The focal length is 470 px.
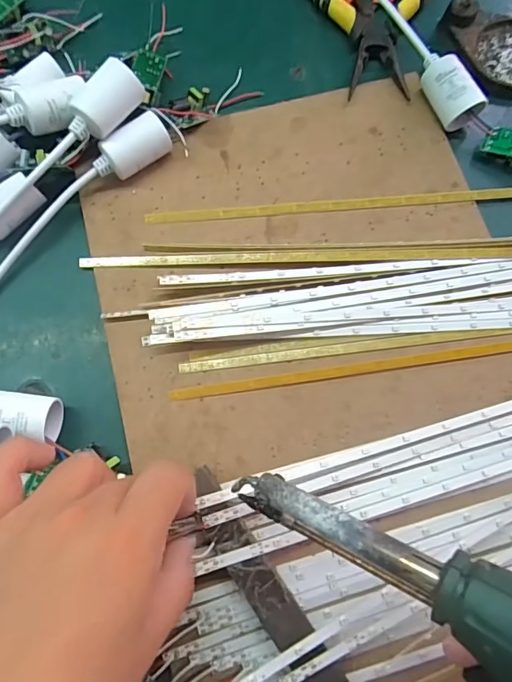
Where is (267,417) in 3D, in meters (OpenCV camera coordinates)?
(0.007, 0.046, 0.284)

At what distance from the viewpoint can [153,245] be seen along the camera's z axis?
312mm

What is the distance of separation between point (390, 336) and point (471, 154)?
0.156 meters

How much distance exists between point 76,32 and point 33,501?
1.136ft

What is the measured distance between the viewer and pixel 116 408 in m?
0.287

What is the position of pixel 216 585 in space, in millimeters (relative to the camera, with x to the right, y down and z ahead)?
(-22, 135, 258)

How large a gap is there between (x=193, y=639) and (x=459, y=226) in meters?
0.301

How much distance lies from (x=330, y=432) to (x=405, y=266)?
0.119 metres

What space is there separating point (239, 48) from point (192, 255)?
0.176 metres

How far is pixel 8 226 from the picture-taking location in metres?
0.305

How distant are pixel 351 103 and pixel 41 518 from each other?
0.329 m

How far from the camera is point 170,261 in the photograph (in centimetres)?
30.9

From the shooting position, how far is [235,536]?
251 mm

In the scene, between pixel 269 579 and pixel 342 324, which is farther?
pixel 342 324

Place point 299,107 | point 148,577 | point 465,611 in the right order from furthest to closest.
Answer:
1. point 299,107
2. point 148,577
3. point 465,611

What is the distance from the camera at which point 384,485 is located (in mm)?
274

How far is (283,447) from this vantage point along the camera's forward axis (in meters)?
0.280

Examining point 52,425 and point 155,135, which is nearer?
point 52,425

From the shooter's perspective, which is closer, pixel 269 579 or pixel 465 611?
pixel 465 611

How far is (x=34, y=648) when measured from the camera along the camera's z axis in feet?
0.496

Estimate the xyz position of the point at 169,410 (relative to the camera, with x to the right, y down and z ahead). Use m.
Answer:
(-0.052, 0.042, 0.285)

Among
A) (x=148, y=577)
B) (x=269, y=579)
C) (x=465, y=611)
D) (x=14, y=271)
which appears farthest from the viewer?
(x=14, y=271)

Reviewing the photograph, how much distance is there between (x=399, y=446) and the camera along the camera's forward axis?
0.269 m
